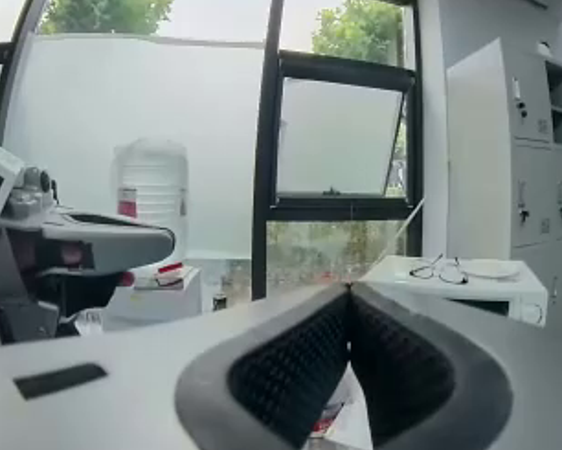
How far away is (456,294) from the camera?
0.525 m

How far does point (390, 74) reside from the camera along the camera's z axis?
4.558 ft

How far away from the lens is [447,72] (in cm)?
112.1

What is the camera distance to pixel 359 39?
4.709ft

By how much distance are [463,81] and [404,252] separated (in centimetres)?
108.1

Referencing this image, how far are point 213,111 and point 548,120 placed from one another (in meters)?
1.669

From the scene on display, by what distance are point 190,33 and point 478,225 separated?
181.8 centimetres

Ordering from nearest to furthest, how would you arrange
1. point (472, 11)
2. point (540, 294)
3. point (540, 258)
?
point (540, 294) → point (540, 258) → point (472, 11)

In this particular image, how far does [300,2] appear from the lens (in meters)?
1.372

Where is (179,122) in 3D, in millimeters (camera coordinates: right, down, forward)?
(-563, -519, 1419)

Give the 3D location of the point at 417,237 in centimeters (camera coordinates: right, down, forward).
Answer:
(80.3, 10.6, 154.6)

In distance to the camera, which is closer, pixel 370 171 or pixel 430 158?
pixel 430 158

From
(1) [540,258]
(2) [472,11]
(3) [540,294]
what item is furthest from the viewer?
(2) [472,11]

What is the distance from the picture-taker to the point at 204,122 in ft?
4.676

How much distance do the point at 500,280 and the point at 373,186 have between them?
1347mm

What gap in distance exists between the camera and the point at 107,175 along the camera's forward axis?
144.9 centimetres

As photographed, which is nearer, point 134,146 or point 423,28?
point 134,146

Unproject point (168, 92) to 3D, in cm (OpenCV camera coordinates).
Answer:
(-64.4, -67.6, 139.1)

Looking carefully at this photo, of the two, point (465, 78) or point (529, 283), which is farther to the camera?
point (465, 78)

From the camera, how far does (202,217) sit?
59.47 inches

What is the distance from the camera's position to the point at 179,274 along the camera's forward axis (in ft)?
3.475

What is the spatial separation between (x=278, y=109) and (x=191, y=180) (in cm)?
59.3

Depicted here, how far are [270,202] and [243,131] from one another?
40.8 centimetres
